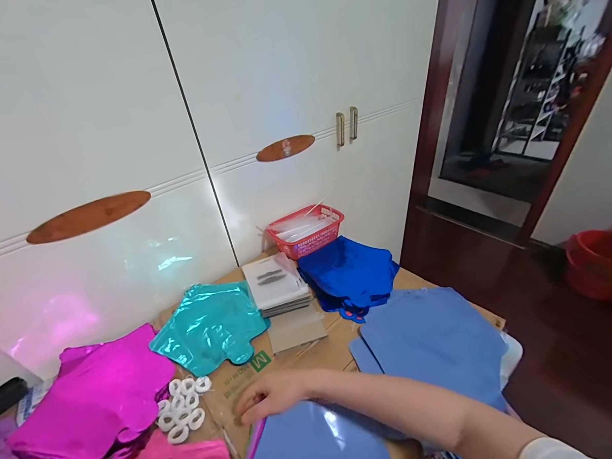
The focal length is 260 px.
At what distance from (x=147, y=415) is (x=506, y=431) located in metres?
0.518

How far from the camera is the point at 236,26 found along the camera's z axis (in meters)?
0.609

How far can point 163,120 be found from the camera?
0.654 metres

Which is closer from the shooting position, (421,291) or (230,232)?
(421,291)

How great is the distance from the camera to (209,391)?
0.468 m

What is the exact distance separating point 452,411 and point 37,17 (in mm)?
938

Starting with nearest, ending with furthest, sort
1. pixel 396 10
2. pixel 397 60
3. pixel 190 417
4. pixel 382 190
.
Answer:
pixel 190 417 → pixel 396 10 → pixel 397 60 → pixel 382 190

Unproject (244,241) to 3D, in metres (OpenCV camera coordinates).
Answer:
(-0.180, 0.034, 0.769)

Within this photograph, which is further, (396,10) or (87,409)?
(396,10)

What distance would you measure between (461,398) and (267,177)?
624 mm

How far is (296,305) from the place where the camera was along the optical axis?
0.606 metres

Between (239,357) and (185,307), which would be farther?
(185,307)

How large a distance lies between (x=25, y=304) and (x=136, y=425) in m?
0.298

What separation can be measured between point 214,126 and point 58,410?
2.266 ft

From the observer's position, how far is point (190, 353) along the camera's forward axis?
52.7 centimetres

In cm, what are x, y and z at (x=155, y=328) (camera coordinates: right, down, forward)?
(-34.6, 22.7, 60.3)

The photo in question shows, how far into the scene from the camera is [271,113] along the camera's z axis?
0.762 meters

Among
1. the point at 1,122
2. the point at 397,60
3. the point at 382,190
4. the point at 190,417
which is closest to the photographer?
the point at 190,417

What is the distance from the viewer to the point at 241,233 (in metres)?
0.752

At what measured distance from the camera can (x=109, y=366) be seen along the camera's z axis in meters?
0.521

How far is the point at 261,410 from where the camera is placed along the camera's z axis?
389 mm

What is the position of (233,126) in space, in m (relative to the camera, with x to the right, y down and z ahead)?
(-0.206, -0.294, 0.750)

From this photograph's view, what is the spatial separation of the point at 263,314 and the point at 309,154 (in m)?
1.039
